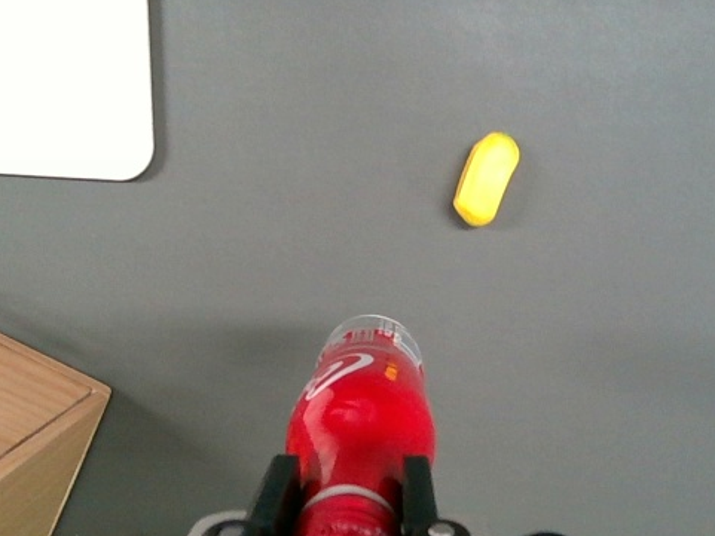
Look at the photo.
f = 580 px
Q1. Is the bottle at (357, 432) less than 6.8 centimeters from the camera? Write 1 for yes and 0 for no.
A1. 0

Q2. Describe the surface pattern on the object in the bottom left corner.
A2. It has a light brown wood grain pattern.

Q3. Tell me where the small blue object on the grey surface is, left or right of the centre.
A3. It's yellow, not blue, and it's on the right.

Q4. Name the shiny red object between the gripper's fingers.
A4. A bottle

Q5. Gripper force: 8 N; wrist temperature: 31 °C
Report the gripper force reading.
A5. 8 N

Q6. How much distance separates the camera from the spot at pixel (306, 205)?
A6. About 55.1 centimeters.

Q7. What depth would a depth sensor at the camera report for the spot at pixel (480, 447)?
A7. About 58.9 centimeters.

